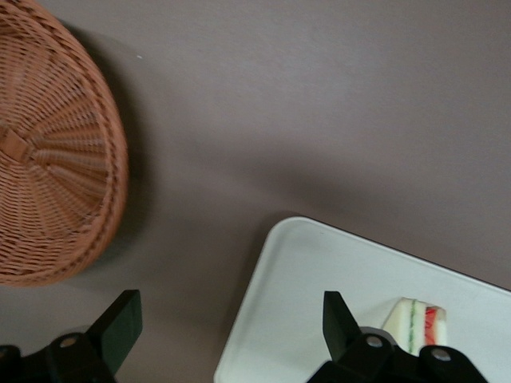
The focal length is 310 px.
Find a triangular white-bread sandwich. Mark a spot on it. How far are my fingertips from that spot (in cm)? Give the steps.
Where the fingertips would meet: pixel (234, 294), depth ≈ 16.3 cm
Triangular white-bread sandwich: pixel (416, 323), depth ≈ 32.1 cm
Forward = object depth - fingertip depth = 32.1 - 16.3 = 15.8 cm
Right of the fingertips ≈ 17.8 cm
Down from the fingertips ≈ 8.1 cm
Straight-line distance = sqrt(forward^2 + right^2 + down^2) = sqrt(15.8^2 + 17.8^2 + 8.1^2) = 25.1 cm
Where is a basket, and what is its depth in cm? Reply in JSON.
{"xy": [65, 153], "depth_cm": 32.9}
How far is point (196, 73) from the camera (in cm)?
30.5
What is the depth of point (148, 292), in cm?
37.8
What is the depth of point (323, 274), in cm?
34.0
